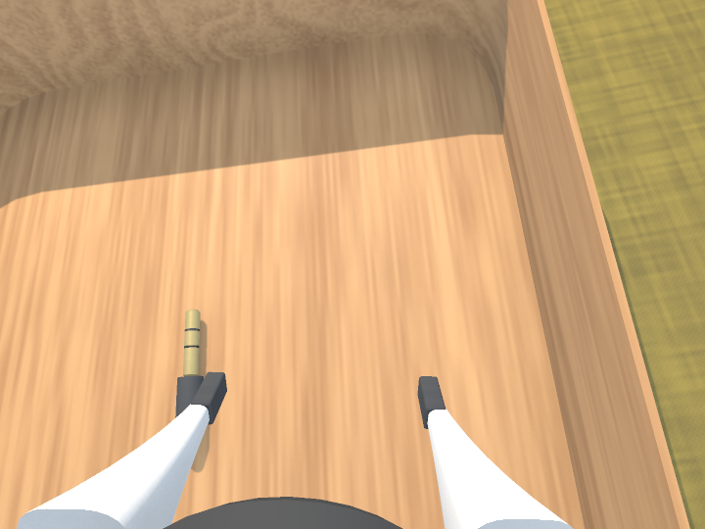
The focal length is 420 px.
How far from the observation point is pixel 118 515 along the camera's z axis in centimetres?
8.1

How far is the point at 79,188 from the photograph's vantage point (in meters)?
0.233

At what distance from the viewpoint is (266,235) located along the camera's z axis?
20.8 centimetres

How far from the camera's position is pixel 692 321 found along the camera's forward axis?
17.3cm

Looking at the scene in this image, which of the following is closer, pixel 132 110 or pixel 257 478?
pixel 257 478

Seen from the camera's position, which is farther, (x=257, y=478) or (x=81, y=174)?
(x=81, y=174)

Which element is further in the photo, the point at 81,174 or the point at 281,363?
the point at 81,174

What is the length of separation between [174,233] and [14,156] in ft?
0.397

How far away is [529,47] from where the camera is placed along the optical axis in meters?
0.159

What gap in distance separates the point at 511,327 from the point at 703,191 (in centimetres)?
10.7

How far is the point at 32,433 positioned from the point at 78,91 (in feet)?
0.633

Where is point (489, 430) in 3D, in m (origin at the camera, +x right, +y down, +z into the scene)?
(0.054, 0.066, 0.168)

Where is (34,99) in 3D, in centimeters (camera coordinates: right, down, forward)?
(-19.4, -10.1, 25.9)

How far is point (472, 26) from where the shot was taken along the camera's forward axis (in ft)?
0.695

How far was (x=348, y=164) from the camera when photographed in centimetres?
21.5

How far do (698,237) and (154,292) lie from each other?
24.9 centimetres

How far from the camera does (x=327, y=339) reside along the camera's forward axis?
0.618 ft
